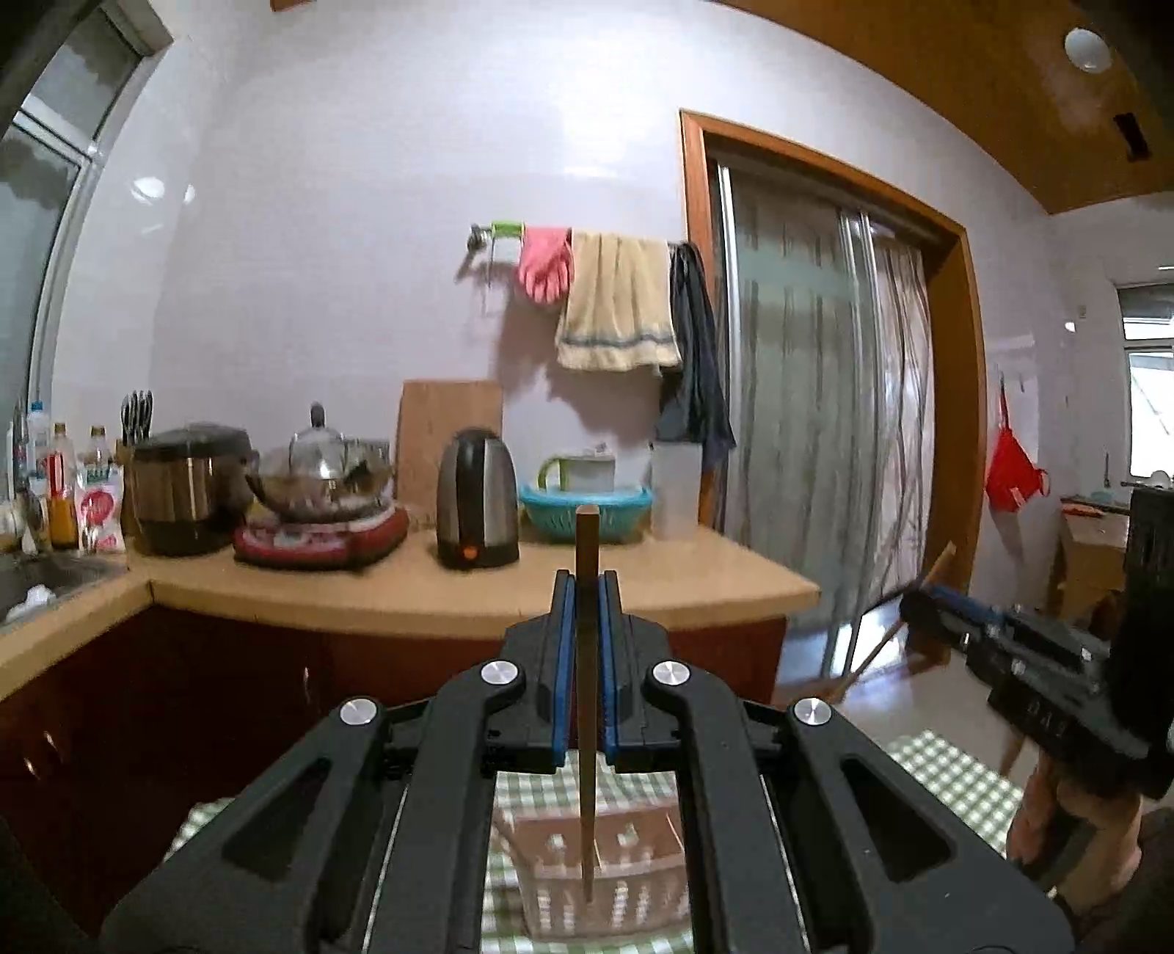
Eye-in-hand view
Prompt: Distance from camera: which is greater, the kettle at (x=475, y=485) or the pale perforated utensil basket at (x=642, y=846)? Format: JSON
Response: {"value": "kettle"}

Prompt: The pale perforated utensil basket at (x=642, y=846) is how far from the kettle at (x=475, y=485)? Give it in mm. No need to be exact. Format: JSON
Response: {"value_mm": 566}

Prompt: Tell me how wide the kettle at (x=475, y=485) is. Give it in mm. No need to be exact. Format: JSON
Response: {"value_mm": 138}

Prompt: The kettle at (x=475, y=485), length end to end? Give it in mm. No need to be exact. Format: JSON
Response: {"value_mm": 231}

